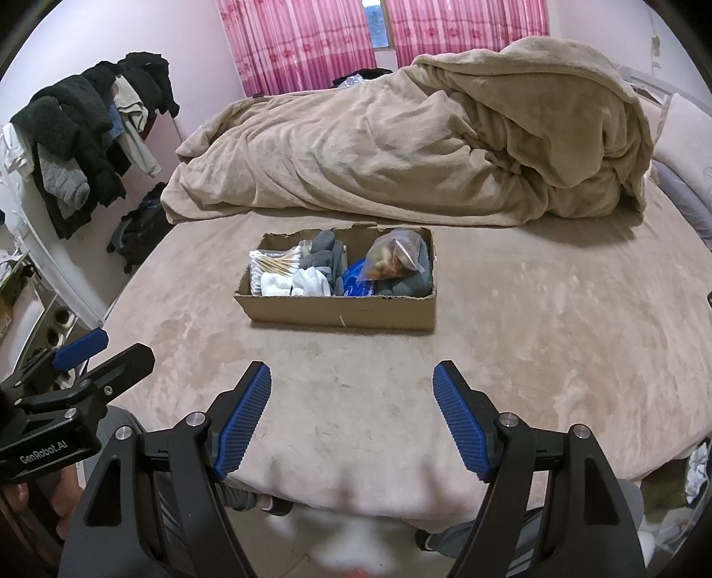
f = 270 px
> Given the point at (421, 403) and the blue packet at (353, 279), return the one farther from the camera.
blue packet at (353, 279)
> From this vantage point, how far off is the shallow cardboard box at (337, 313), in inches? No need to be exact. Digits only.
13
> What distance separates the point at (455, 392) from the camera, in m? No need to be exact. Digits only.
0.09
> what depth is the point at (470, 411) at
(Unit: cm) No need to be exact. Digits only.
8
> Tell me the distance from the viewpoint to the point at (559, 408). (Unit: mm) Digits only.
224
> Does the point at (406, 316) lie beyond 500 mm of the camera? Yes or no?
no
